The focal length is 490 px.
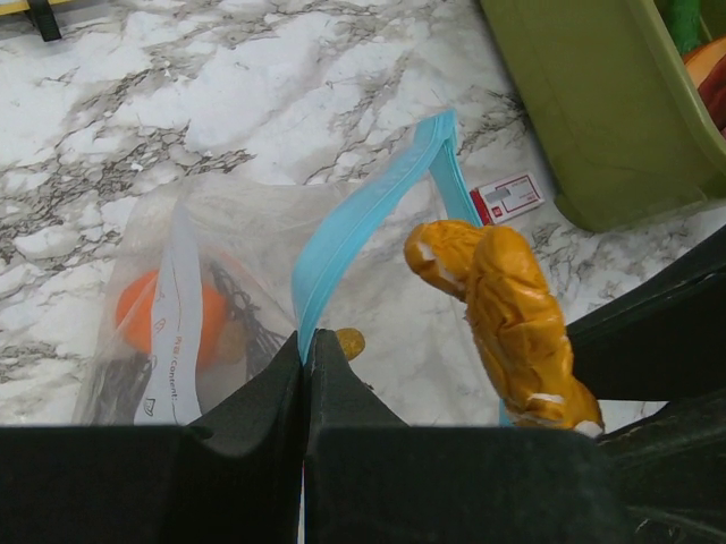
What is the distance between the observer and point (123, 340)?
0.311 m

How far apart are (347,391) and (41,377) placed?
0.301 metres

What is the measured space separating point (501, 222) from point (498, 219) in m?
0.014

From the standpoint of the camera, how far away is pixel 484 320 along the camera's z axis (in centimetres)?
10.3

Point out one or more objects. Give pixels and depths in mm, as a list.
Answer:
- zip-top bag (236, 222): 374 mm
- red-and-white card (509, 197): 465 mm

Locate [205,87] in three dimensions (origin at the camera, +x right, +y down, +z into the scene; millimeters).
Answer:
(-129, -151, 396)

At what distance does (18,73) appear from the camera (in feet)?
1.130

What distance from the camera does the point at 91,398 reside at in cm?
30.6

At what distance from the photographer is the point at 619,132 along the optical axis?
0.407 metres

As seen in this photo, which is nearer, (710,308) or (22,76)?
(710,308)

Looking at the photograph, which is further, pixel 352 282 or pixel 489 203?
pixel 489 203

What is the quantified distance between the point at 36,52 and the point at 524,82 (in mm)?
422

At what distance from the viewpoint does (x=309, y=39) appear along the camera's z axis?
0.443m

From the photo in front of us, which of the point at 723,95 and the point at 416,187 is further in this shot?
the point at 723,95

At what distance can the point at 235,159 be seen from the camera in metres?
0.391

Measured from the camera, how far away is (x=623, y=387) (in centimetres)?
14.8

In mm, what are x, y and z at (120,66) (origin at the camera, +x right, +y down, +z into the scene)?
(-190, -162, 374)

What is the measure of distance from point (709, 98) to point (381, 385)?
411 mm
